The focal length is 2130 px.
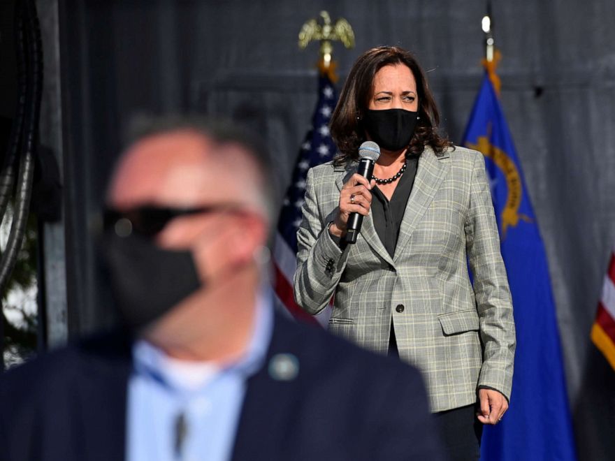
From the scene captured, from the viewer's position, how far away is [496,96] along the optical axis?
9.72 m

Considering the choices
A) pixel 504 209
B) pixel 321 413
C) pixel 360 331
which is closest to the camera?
pixel 321 413

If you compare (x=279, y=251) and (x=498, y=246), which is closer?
(x=498, y=246)

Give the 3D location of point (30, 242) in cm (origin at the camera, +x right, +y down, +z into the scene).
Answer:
(-141, 6, 1088)

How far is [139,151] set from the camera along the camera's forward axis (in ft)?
9.21

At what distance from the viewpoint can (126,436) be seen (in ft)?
8.94

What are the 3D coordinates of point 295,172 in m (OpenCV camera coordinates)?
(-0.06, -0.27, 10.00)

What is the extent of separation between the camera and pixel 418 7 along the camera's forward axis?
10475 millimetres

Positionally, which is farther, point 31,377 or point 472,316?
point 472,316

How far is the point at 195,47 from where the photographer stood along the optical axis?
10.6 meters

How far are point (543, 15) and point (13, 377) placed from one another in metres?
7.80

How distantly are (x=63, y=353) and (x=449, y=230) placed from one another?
124 inches

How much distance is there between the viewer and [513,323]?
5.98 m

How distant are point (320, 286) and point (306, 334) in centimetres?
297

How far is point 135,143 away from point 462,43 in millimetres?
7720

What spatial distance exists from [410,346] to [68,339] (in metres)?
4.33

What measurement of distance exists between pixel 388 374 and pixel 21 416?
1.58ft

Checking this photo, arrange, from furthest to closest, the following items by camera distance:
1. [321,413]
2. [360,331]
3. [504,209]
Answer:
[504,209]
[360,331]
[321,413]

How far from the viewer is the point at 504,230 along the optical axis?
9.46 metres

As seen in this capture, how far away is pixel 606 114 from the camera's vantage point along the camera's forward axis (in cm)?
1042

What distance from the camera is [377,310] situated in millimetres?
5910

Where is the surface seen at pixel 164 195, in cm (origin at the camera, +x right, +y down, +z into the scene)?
(-18, -4, 273)

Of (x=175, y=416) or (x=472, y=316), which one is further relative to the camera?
(x=472, y=316)
